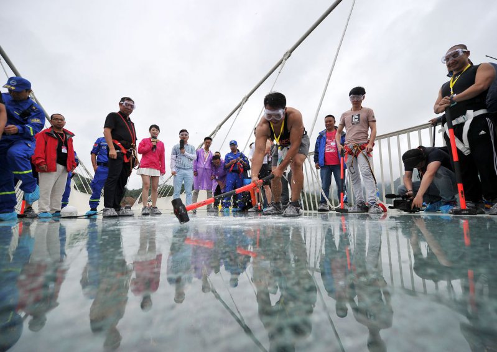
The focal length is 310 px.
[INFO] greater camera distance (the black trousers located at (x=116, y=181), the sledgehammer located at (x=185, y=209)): The black trousers.
